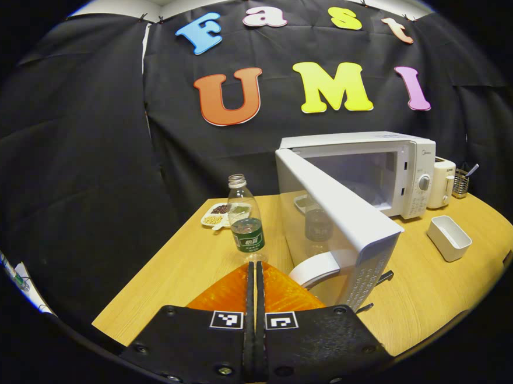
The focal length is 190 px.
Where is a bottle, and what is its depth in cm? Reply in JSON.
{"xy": [246, 222], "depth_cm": 31.4}
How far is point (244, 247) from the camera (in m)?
0.328
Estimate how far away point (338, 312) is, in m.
0.060
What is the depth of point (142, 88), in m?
0.606
